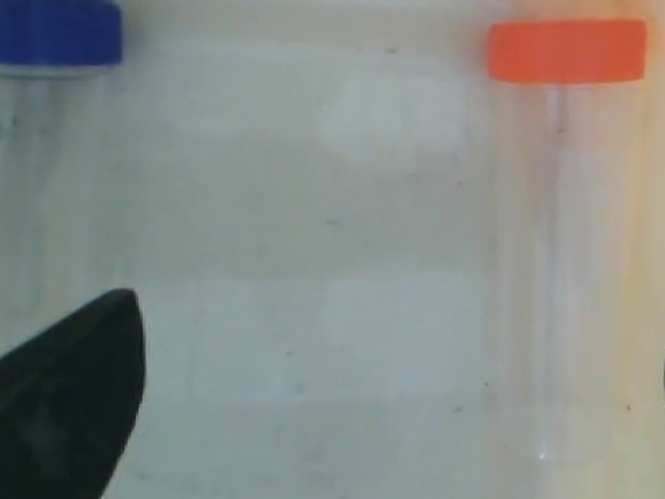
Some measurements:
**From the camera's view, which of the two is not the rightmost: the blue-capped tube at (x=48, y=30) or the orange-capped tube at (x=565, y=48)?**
the blue-capped tube

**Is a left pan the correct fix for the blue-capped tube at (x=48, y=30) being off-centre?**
yes

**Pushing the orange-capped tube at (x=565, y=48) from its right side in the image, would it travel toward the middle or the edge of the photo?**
the middle

